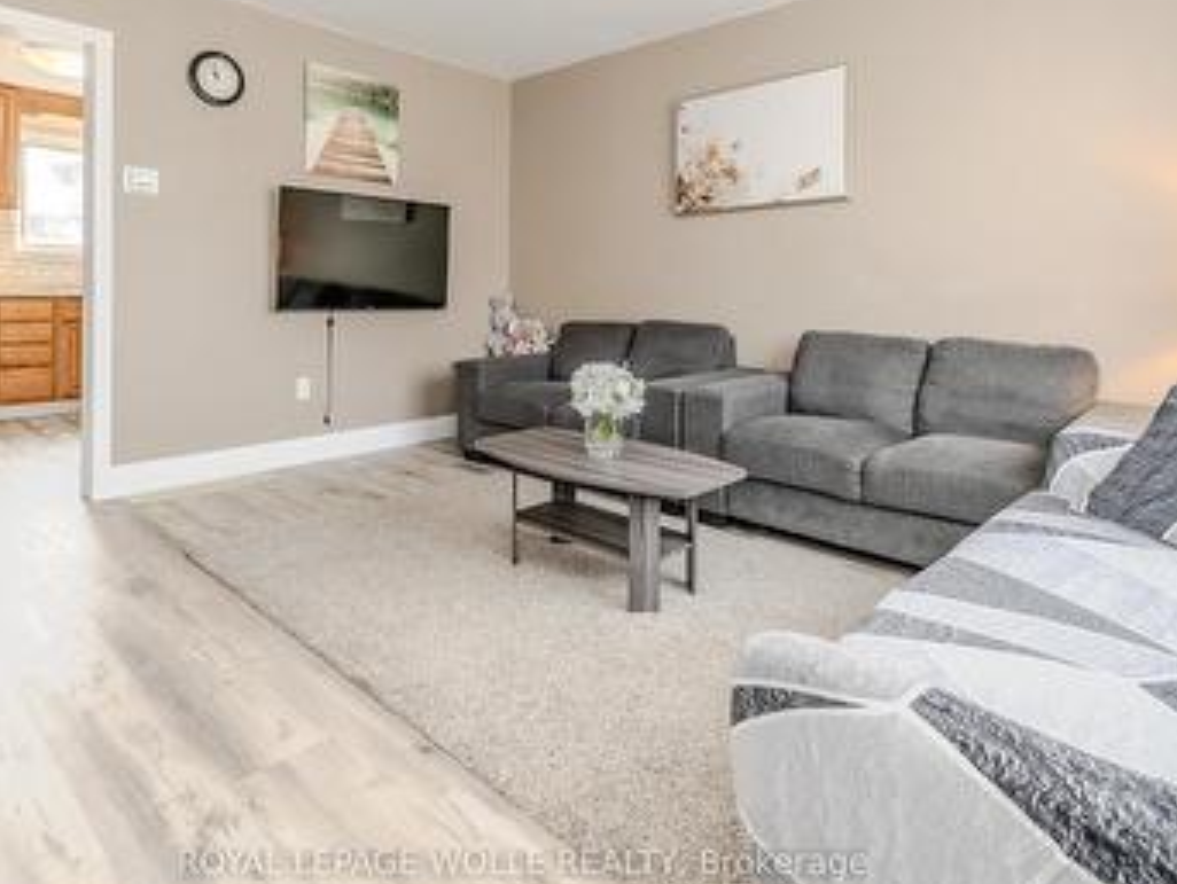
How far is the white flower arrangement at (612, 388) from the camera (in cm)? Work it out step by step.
Endpoints: (569, 391), (647, 391)
Actual size ≈ 26.8 cm
Apparent size = 647 - 569 = 78 px
Focal length ≈ 750 px
Depth = focal length · actual size / apparent size = 750 · 26.8 / 78 = 257.7 cm
